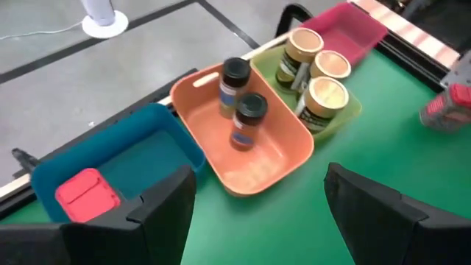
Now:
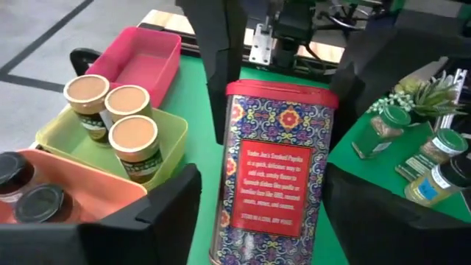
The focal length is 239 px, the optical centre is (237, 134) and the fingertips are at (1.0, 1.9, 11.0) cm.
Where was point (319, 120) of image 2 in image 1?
out of view
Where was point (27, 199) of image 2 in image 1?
[247, 98]
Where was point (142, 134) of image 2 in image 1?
[335, 97]
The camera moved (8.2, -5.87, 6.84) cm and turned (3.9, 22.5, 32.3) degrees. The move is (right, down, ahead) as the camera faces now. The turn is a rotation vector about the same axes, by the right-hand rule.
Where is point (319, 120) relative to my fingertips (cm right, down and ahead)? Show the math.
Match in image 1: out of view, so can't triangulate
Depth: about 9.3 cm
Right of the camera = (x - centre x) * depth / focal length = (319 - 237) * 9.3 / 239 = 3.2 cm
Down from the camera = (y - centre y) * depth / focal length = (120 - 134) * 9.3 / 239 = -0.5 cm
From the fingertips = (right, down, depth) - fingertips = (3.2, -0.5, 9.3) - (1.0, 1.9, 11.0) = (2.2, -2.4, -1.7) cm
If I closed now, would that point be between the fingertips? no
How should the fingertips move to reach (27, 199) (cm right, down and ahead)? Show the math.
Match in image 1: (247, 98)
Lens distortion: small
With the camera's turn undone = (247, 98) rotated by (-3.9, -22.5, -32.3) degrees = (137, 139)
Parallax in x = 137 - 27 = 110 px
Pixels from centre = 137 - 237 = -100 px
Depth = (focal length * move right - pixels from centre * move ahead) / parallax = (239 * 8.2 - (-100) * 6.84) / 110 = (1959.8 - (-684)) / 110 = 2643.8 / 110 = 24.0 cm
Right of the camera: about -21.4 cm
Down from the camera: about 6.6 cm
From the fingertips = (right, down, depth) - fingertips = (-21.4, 6.6, 24.0) - (1.0, 1.9, 11.0) = (-22.4, 4.7, 13.0) cm
If I closed now, would that point be between the fingertips? no
